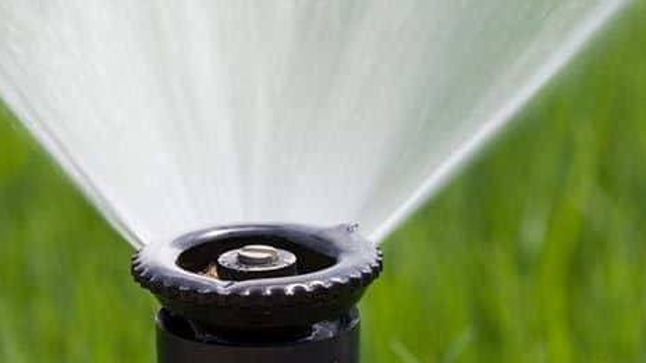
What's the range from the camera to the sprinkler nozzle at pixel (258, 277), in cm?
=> 22.1 centimeters
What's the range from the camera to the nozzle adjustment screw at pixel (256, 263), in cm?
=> 22.3 centimeters
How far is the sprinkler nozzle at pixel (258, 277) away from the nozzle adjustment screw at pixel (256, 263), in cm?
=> 0.2 centimeters
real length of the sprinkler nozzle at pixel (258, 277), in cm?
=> 2.2 centimeters
